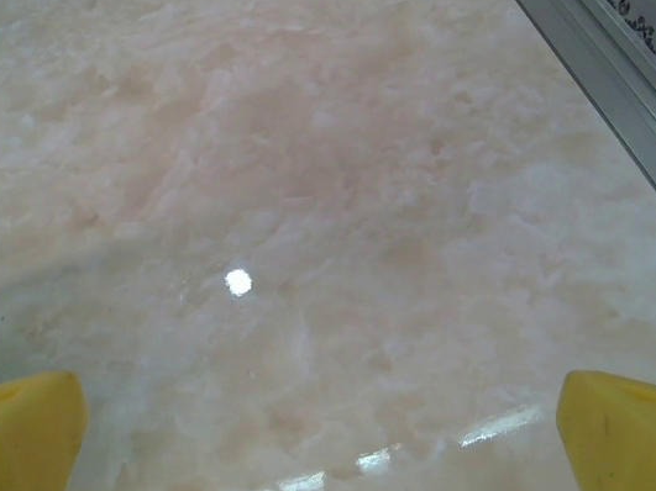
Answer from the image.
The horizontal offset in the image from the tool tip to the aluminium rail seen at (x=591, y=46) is 223 mm right.
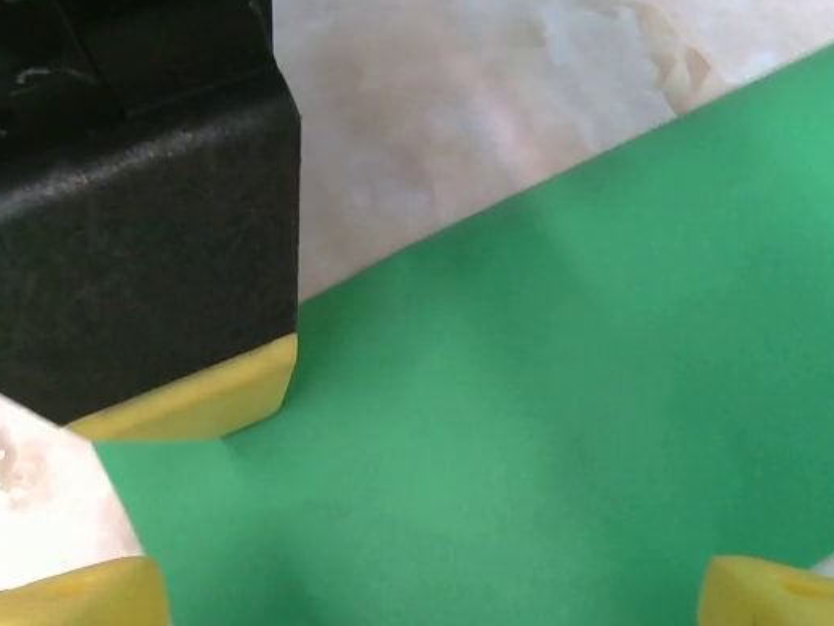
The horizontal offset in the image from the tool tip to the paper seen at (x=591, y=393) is 35 mm right.
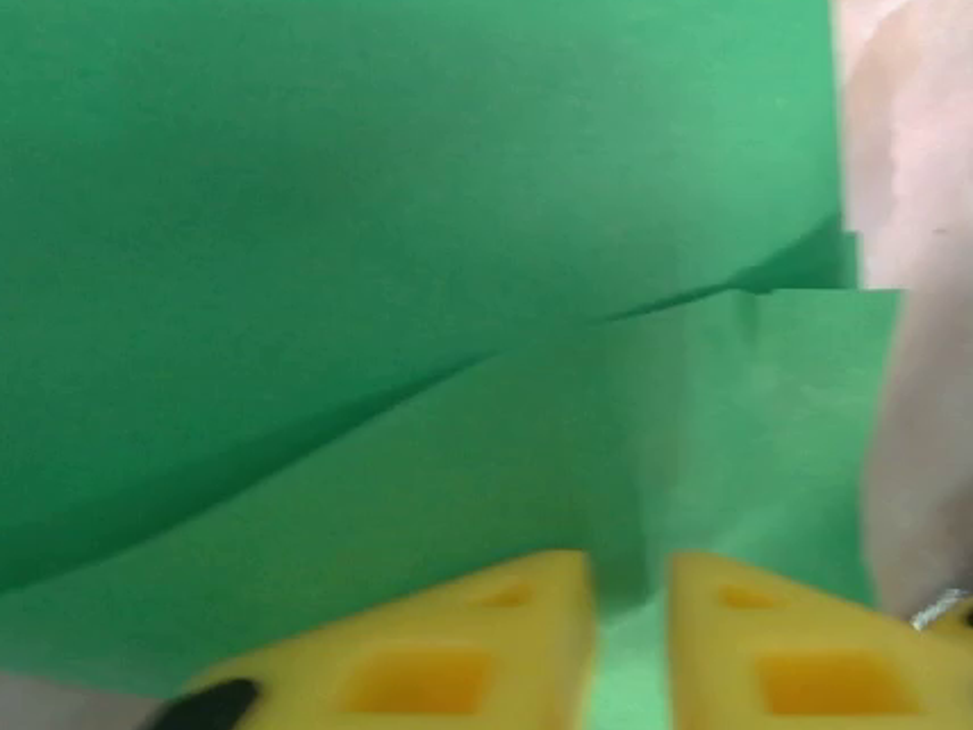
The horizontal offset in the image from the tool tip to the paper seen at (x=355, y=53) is 20 mm left.
